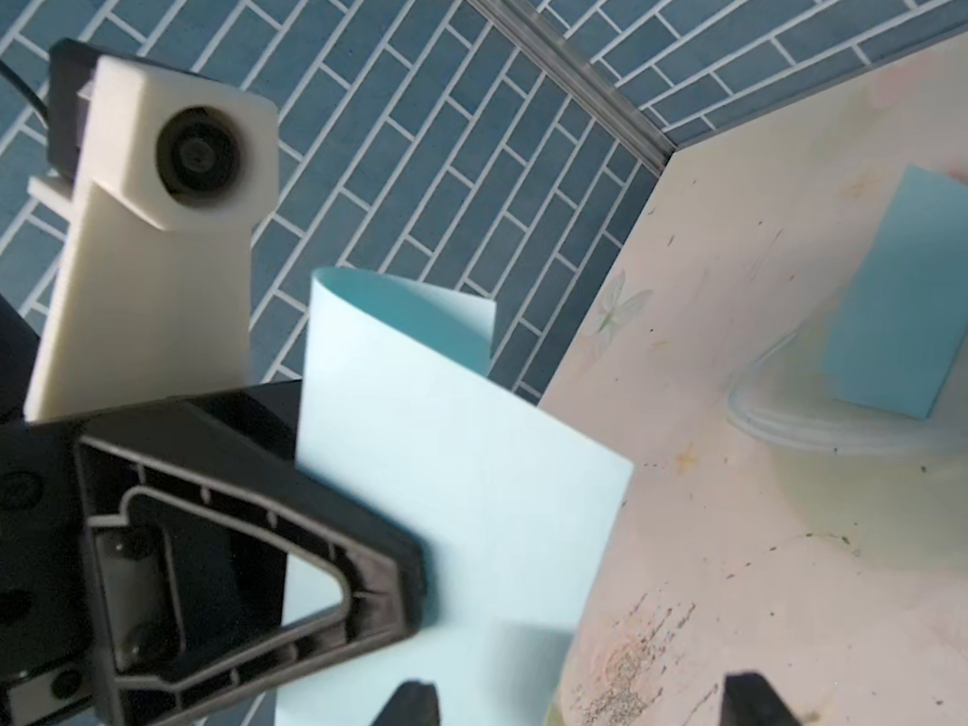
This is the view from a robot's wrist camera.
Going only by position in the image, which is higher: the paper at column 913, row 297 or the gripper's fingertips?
the paper at column 913, row 297
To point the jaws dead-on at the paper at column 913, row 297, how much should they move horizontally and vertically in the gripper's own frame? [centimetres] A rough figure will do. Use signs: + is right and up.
(18, -3)
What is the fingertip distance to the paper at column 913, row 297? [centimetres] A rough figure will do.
30
